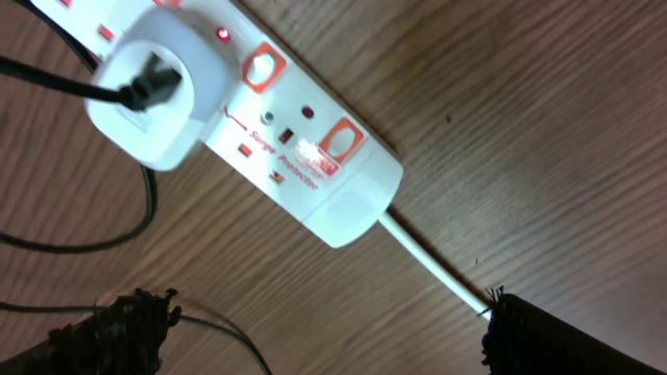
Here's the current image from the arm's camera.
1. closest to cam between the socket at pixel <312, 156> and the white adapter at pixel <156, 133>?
white adapter
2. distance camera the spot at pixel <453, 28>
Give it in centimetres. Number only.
17.1
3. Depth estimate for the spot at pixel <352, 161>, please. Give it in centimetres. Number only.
18.0
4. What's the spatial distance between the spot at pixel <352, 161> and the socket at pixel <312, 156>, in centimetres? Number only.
2.2
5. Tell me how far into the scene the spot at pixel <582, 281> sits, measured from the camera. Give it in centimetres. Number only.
23.2
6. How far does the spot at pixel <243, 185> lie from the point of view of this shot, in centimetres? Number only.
22.0
